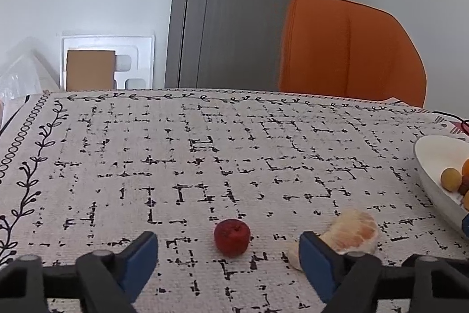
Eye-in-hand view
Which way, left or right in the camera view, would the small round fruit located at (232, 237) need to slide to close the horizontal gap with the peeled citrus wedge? Right
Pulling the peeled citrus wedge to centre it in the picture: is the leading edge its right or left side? Left
